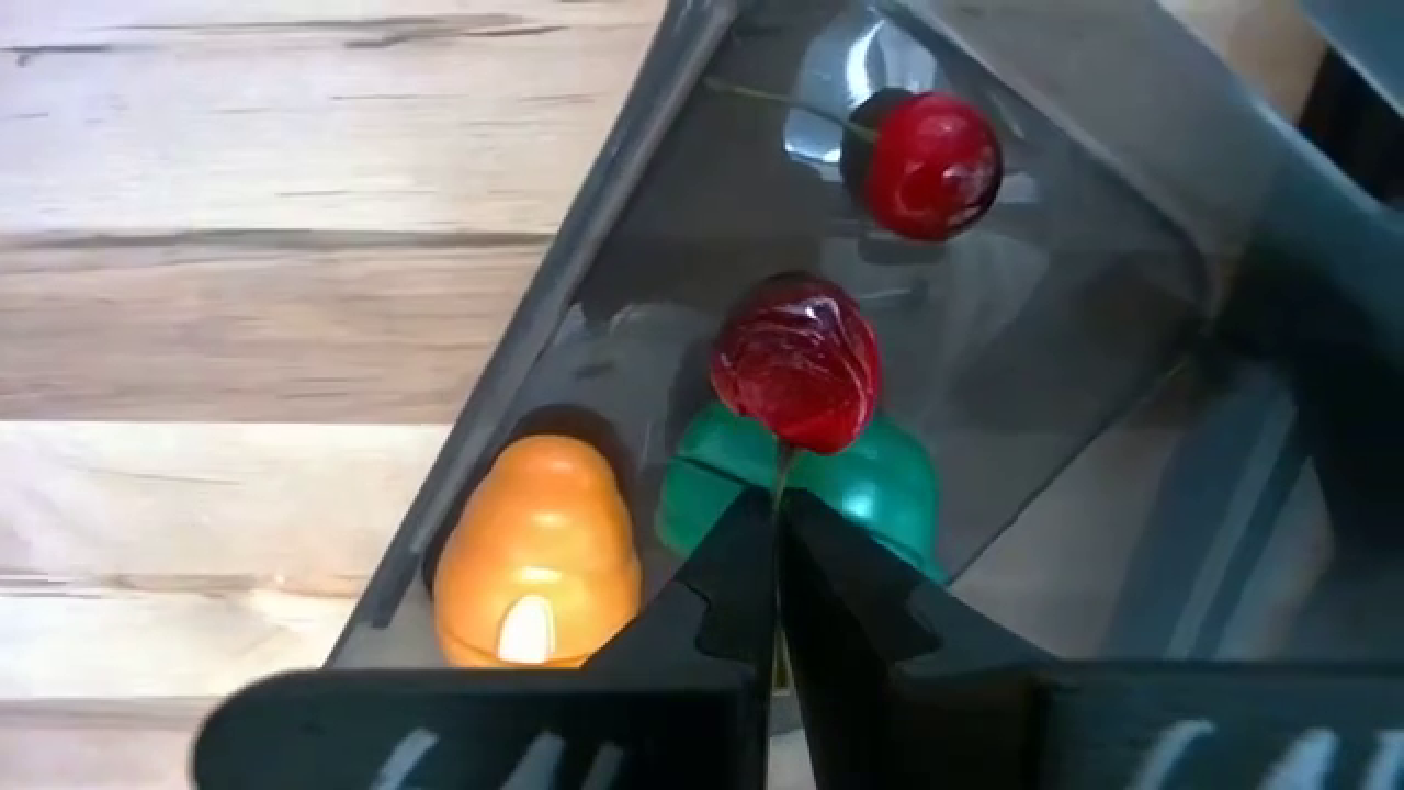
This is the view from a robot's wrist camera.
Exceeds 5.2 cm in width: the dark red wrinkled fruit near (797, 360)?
no
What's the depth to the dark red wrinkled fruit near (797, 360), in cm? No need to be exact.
11 cm
